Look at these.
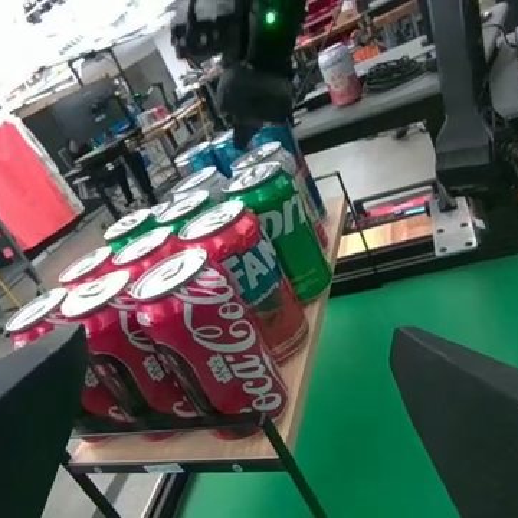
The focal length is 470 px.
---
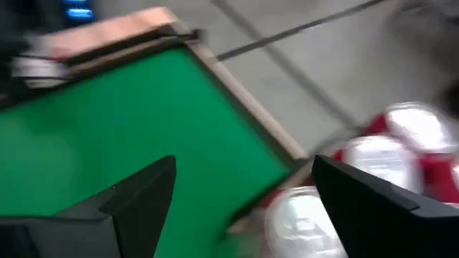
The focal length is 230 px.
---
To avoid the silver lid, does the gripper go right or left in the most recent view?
Left.
